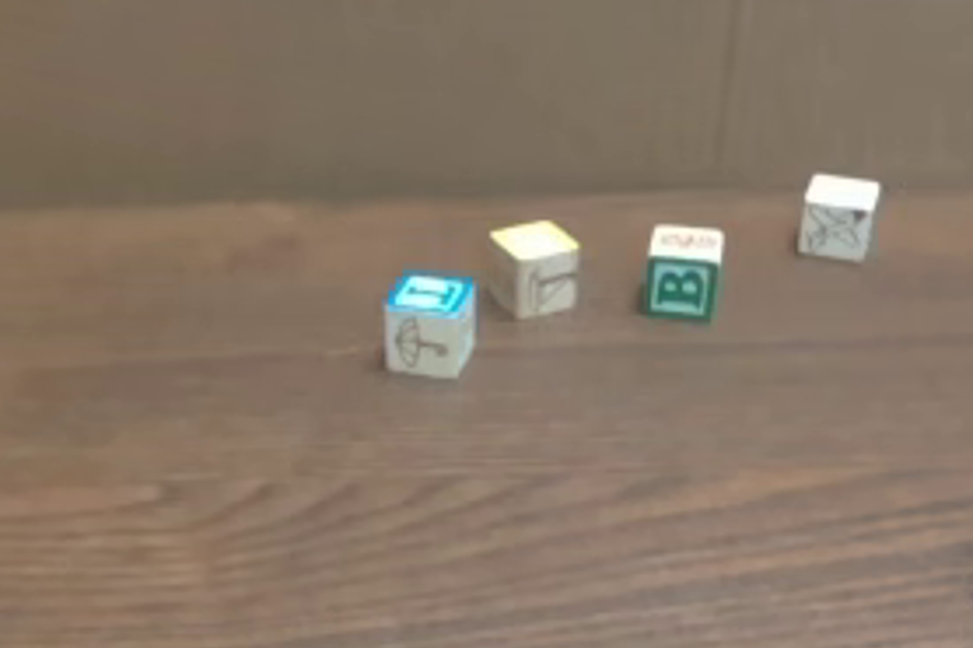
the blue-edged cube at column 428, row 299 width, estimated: 35 millimetres
